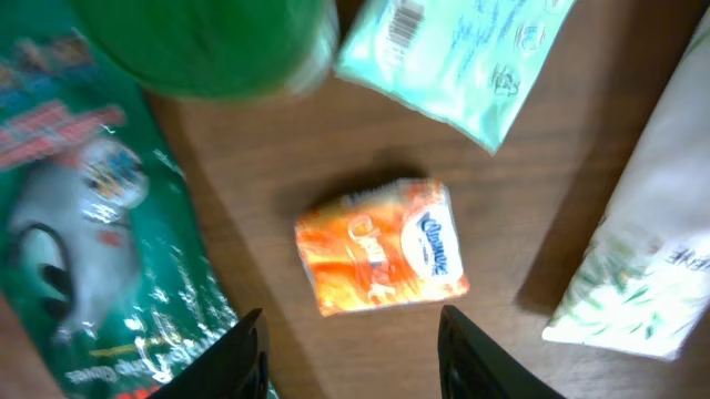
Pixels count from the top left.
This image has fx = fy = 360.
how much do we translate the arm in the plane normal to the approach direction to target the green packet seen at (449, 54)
0.04m to the right, 0.06m up
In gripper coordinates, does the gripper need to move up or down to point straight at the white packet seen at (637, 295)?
down
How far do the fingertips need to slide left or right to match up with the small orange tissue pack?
0.01m to the right
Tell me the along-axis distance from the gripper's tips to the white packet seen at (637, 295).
0.06m
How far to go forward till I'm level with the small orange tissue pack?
0.07m
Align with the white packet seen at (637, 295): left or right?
right
